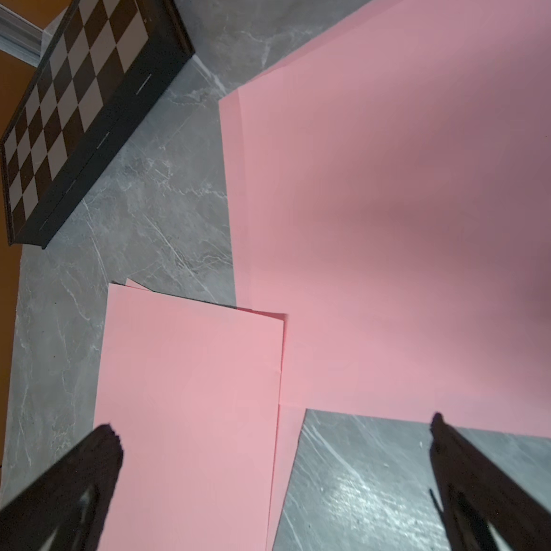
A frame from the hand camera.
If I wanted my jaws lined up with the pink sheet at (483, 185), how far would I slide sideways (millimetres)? 99 right
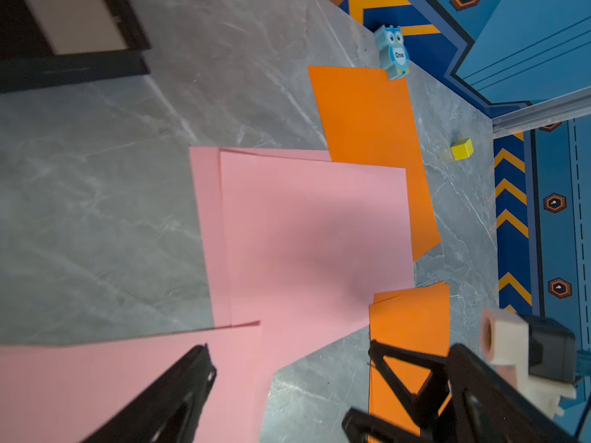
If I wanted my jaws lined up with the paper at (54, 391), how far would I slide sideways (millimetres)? 184 left
